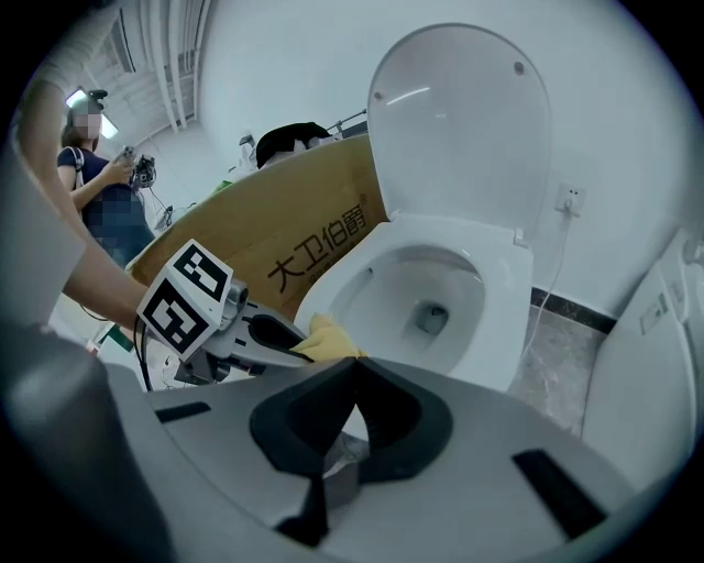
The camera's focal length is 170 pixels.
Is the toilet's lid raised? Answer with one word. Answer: Yes
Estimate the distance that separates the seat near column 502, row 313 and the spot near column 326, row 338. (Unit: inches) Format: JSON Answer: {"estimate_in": 9.4}
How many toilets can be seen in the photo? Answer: Just one
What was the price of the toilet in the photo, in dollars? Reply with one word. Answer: Unknown
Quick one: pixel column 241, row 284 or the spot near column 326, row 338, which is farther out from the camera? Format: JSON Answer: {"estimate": "spot near column 326, row 338"}
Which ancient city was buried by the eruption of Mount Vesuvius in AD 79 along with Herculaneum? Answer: Pompeii
